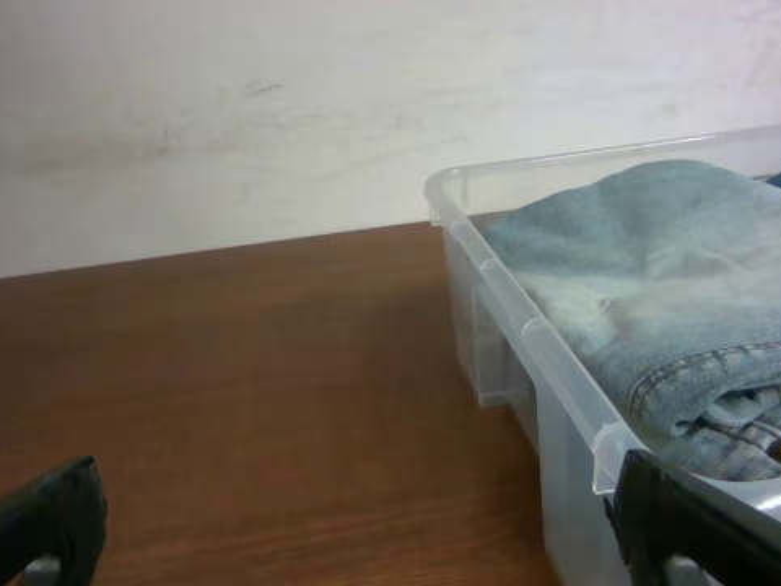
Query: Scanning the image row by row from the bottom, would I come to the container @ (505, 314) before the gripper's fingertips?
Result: no
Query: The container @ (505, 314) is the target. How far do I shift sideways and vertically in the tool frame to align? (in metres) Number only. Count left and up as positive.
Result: -0.057, -0.029
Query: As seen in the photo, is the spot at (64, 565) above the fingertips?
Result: no
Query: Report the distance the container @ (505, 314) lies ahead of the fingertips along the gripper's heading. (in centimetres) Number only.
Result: 11.7
